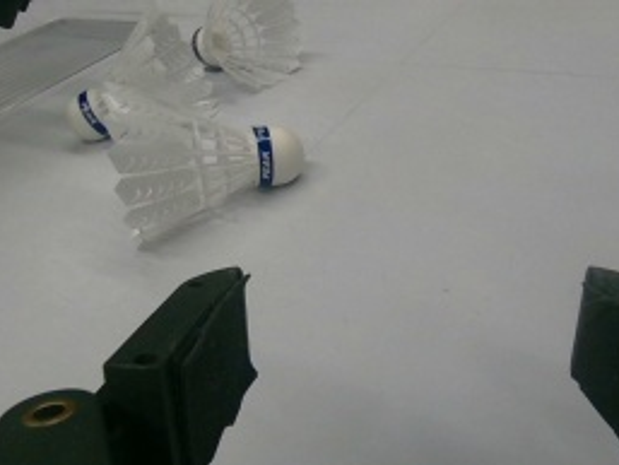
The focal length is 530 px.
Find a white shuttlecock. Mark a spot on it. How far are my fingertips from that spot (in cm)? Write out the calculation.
Where the fingertips would meet: pixel (411, 319), depth ≈ 11.2 cm
White shuttlecock: pixel (184, 162), depth ≈ 20.4 cm
Forward = object depth − fingertip depth = 20.4 − 11.2 = 9.2 cm
Right of the fingertips ≈ -8.1 cm
Down from the fingertips ≈ -5.6 cm
Total distance = √(forward² + right² + down²) = √(9.2² + (-8.1)² + (-5.6)²) = 13.5 cm
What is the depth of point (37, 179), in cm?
27.9
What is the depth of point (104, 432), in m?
0.063
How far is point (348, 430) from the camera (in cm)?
14.6
